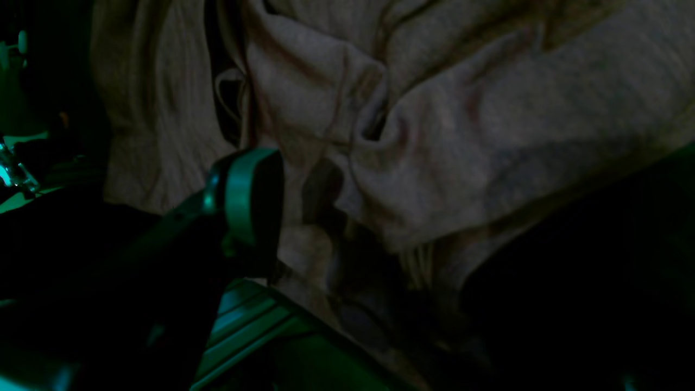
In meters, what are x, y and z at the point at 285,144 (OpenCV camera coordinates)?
(-0.028, -0.023, 0.132)

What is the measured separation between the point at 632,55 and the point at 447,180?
5.0 centimetres

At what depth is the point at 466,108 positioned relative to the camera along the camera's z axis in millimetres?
86

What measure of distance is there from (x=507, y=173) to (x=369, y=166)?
47 mm

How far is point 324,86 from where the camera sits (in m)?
0.113

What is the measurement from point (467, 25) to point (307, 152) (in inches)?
3.00

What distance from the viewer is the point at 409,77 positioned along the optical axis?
0.094 metres

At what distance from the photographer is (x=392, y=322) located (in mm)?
125

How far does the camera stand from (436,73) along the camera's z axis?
8.9cm

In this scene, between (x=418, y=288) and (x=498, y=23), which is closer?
(x=498, y=23)

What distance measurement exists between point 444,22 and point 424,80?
0.016 m

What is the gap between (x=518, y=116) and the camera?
79 millimetres

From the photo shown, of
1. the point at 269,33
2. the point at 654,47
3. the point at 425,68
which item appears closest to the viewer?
the point at 654,47

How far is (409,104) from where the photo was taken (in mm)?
96

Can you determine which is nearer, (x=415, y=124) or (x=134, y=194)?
(x=415, y=124)

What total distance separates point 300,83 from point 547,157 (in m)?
0.089

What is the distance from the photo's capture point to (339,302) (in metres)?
0.138

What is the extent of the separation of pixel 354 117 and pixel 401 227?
4.4 centimetres

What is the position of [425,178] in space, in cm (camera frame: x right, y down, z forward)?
(2.6, -0.6, 9.8)

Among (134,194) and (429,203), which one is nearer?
(429,203)

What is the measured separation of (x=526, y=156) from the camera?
7.9 cm

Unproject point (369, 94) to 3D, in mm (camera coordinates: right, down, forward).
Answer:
(7, -36, 104)

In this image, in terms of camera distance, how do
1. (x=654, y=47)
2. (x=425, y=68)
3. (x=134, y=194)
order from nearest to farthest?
(x=654, y=47) → (x=425, y=68) → (x=134, y=194)
